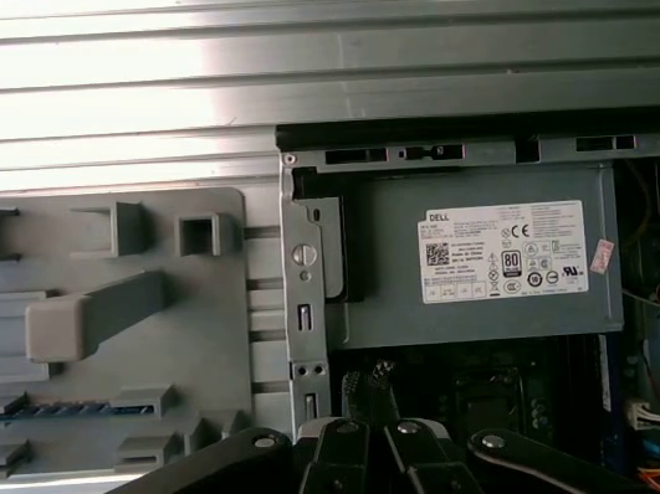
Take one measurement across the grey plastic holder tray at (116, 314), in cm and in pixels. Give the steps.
True span ≈ 20.6 cm
Edges: (90, 195), (103, 468)
Apparent span = sqrt((103 - 90)^2 + (468 - 195)^2) = 273 px
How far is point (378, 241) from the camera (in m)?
0.22
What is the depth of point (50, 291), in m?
0.37
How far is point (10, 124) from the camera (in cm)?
38.1
